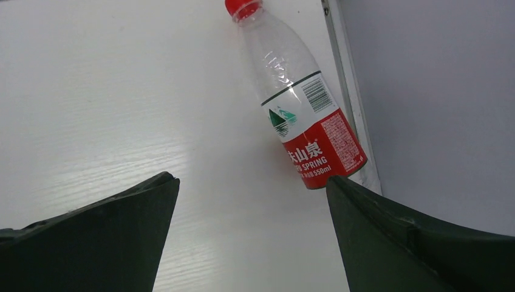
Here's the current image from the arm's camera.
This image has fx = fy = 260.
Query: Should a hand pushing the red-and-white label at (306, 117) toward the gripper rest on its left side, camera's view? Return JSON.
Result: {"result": "no"}
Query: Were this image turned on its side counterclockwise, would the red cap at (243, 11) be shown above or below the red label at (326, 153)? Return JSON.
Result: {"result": "below"}
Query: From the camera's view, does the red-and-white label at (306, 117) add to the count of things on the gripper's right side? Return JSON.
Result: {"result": "yes"}
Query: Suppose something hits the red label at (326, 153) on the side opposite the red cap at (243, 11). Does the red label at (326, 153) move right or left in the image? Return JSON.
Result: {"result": "left"}
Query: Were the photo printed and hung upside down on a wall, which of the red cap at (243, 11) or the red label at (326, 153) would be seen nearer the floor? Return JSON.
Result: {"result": "the red cap"}
